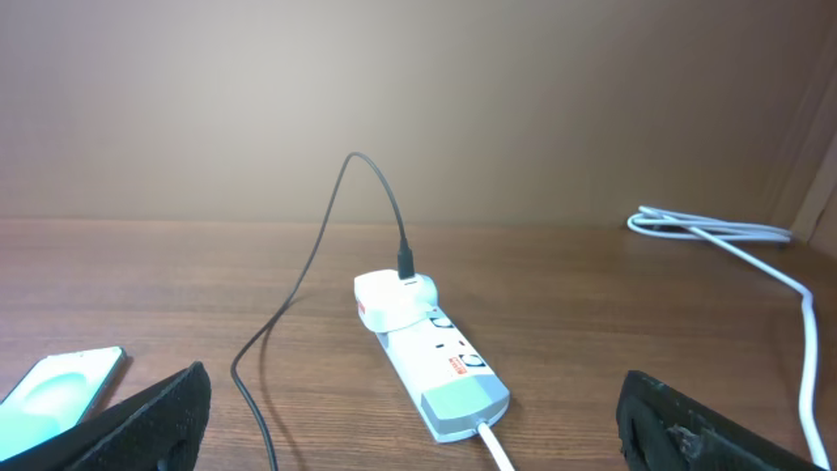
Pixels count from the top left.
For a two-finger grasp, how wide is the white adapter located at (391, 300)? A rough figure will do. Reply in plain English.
0.06 metres wide.

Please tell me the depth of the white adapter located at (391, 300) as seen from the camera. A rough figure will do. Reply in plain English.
That's 0.36 metres.

